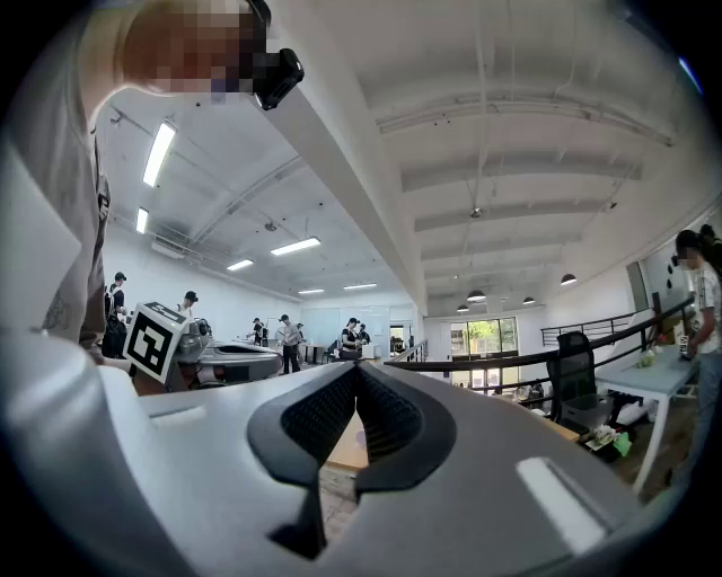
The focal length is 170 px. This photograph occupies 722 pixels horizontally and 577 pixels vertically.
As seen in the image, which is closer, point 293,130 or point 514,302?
point 293,130

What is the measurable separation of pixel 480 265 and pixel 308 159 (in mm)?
6484

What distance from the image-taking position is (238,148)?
5.657ft

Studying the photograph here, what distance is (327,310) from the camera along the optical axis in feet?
22.58

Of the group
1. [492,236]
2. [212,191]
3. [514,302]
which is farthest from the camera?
[514,302]

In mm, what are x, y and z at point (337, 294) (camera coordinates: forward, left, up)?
(7061, 936, -481)

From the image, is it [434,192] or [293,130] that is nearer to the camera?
[293,130]

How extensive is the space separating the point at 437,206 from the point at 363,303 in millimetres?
4433

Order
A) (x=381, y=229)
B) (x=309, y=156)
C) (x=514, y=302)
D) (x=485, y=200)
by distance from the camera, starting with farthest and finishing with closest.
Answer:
(x=514, y=302) > (x=485, y=200) > (x=381, y=229) > (x=309, y=156)

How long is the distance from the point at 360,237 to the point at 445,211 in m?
2.23

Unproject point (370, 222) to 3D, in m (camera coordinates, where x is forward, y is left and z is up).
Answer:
(1.402, -0.088, 0.518)

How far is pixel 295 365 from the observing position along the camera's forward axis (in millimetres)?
3922

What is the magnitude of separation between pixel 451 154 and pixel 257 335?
23.181ft

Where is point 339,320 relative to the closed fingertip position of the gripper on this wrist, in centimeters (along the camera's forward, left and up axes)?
(659.6, 84.4, -145.1)

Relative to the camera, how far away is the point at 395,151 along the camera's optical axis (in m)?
2.15

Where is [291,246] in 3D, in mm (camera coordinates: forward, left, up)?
(3188, 1353, 732)

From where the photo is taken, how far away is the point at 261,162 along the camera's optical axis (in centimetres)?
203.3

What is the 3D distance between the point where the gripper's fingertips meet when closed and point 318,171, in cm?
112.9

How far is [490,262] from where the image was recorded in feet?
16.79

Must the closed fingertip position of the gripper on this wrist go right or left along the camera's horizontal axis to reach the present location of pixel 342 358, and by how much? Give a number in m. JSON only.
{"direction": "left", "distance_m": 0.269}

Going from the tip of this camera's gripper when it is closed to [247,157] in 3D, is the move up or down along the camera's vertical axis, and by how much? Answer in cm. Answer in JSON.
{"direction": "up", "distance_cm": 191.8}

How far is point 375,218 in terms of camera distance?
4.415 feet

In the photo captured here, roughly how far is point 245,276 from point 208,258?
1.46 meters

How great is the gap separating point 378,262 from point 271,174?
4.49 metres

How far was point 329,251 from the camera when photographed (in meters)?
5.30

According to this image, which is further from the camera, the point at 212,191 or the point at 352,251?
the point at 352,251

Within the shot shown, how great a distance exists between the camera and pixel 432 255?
5092 mm
